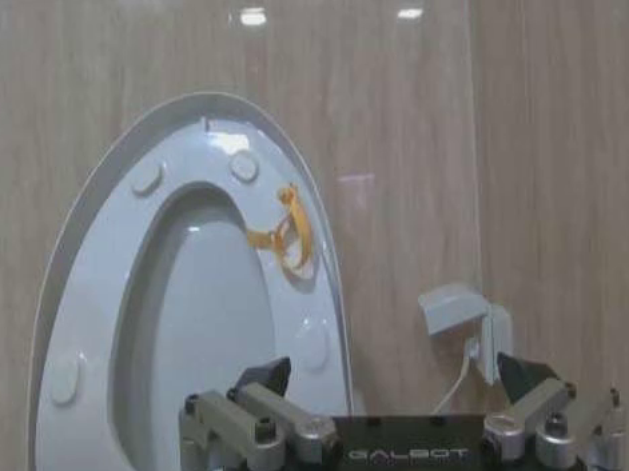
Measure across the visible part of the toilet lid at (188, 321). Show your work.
True size ≈ 36.5 cm
Edges: (36, 323), (343, 319)
Size in pixels = √((343 - 36)² + (323 - 319)²) = 307 px
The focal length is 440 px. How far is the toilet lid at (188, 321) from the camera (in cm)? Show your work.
Depth = focal length × true size / size in pixels = 440 × 36.5 / 307 = 52.3 cm
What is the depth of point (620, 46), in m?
0.439
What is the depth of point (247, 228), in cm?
55.1
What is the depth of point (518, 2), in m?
0.655
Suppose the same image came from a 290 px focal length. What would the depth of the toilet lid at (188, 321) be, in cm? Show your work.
Depth = focal length × true size / size in pixels = 290 × 36.5 / 307 = 34.5 cm
